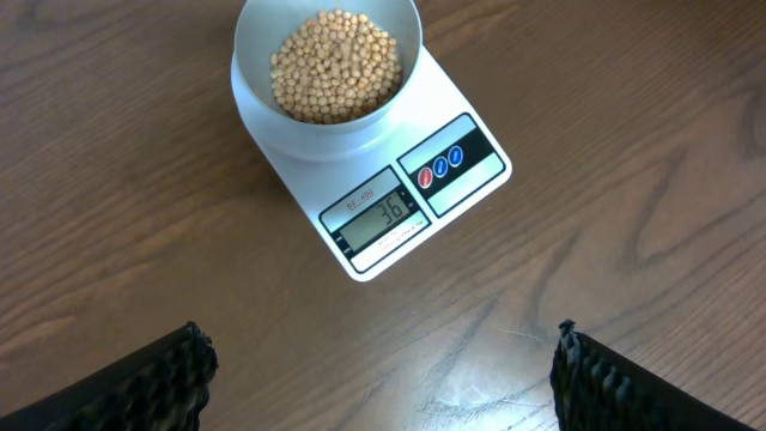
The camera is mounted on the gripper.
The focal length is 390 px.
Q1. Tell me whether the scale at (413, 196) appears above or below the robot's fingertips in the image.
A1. The scale at (413, 196) appears above the robot's fingertips in the image.

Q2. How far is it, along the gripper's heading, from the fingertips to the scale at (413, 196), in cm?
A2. 20.2 centimeters.

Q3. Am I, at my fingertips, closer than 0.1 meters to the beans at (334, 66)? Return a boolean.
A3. false

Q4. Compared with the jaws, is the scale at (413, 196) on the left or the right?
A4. Right for the scale at (413, 196).

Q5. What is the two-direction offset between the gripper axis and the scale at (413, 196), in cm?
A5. Shift 2.1 centimeters to the right and 4.5 centimeters down.

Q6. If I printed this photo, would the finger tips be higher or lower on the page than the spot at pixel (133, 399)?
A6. The finger tips are higher in the photo.

